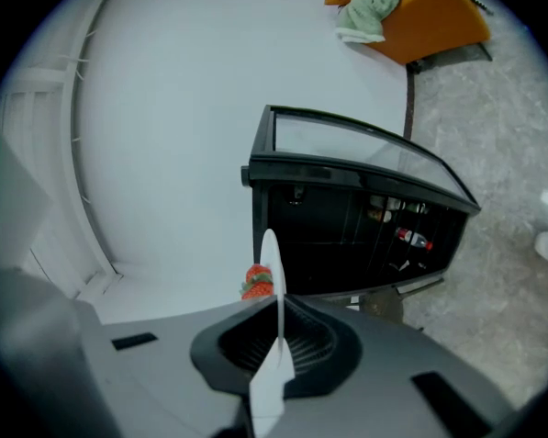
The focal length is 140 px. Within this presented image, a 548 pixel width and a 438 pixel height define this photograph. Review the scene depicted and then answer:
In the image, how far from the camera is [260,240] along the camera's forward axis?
31.1cm

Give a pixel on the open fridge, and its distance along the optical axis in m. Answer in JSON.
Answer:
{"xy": [354, 236], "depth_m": 0.626}

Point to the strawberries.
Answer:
(256, 282)

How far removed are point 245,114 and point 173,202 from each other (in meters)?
0.688

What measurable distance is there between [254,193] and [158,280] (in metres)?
1.460

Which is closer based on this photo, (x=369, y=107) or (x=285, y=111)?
(x=285, y=111)

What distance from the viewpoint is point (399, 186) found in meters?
0.221

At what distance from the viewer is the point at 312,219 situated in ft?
2.000

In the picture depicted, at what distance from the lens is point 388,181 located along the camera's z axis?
217 millimetres

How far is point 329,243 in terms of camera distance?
2.113 feet

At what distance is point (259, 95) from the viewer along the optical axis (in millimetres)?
585

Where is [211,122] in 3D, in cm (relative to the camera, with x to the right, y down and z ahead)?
(-33.8, -51.5, 62.9)

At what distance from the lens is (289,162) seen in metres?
0.206

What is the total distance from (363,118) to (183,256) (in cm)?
157.6

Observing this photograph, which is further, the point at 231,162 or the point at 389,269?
the point at 231,162

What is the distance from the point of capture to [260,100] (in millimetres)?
599

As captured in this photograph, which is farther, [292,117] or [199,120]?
[199,120]

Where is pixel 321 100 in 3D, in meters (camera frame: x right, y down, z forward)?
(0.251, -0.652, 0.601)

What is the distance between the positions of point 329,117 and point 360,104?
1.603ft

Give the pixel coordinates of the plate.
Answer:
(272, 263)
